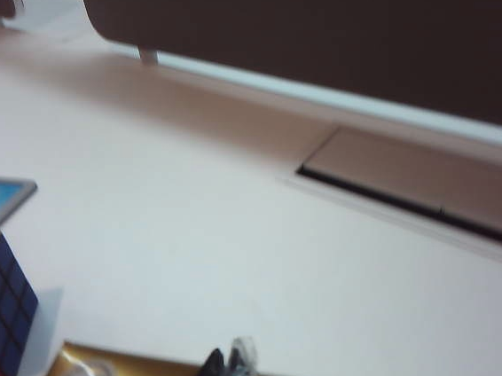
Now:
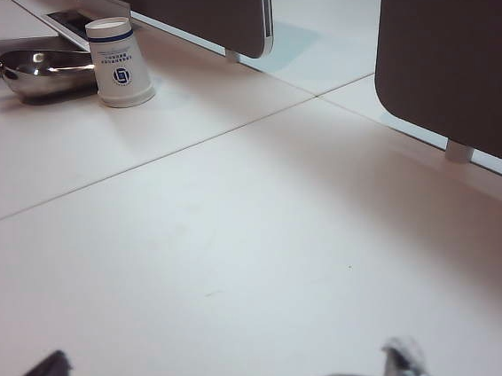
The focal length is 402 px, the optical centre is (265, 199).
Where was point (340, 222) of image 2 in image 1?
[56, 101]
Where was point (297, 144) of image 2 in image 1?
[38, 68]
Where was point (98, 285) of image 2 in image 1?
out of view
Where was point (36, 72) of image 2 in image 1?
out of view
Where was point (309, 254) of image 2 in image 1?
[28, 118]
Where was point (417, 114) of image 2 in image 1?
[117, 36]
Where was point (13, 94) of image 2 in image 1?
out of view
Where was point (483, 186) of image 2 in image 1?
[159, 74]
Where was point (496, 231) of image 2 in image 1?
[155, 91]
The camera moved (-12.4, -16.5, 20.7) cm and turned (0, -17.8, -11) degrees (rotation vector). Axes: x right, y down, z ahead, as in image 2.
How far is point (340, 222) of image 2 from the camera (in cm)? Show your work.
In image 1: (56, 101)
Lens distortion: small
With the camera's turn undone = (56, 101) rotated by (0, 17.8, 11) degrees = (215, 87)
Disparity in y = 87 - 222 = -135 px
Pixels from centre = 87 - 199 = -112 px
Depth = (focal length × move down - pixels from centre × move ahead) / disparity = (402 × (-16.5) - (-112) × 20.7) / (-135) = (-6633 - (-2318.4)) / (-135) = -4314.6 / (-135) = 32.0 cm
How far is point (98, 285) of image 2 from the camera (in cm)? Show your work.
In image 1: out of view, so can't triangulate
Depth by eye ≈ 28.7 cm
